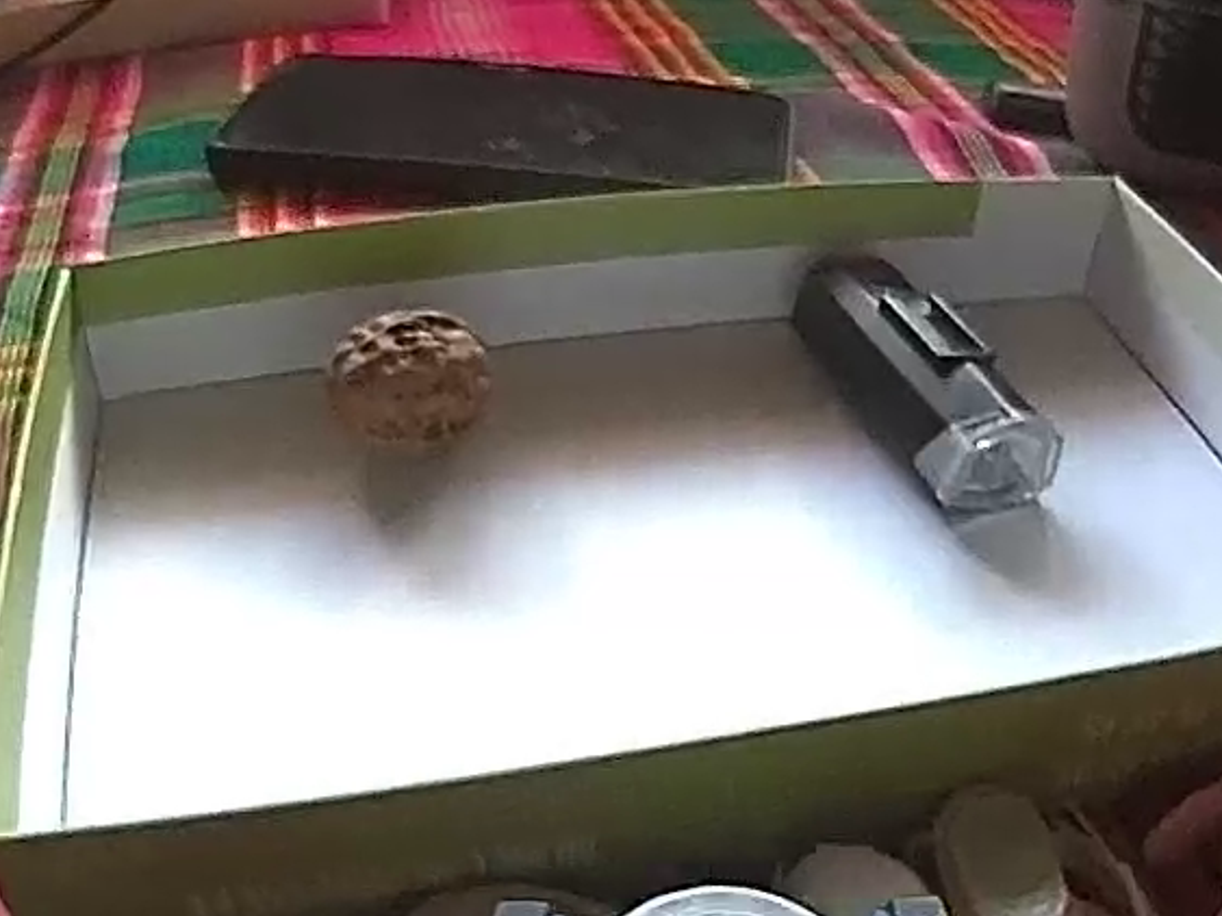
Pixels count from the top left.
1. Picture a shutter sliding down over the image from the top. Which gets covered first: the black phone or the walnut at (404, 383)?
The black phone.
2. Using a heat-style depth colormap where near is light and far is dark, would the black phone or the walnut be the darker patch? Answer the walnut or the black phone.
The black phone.
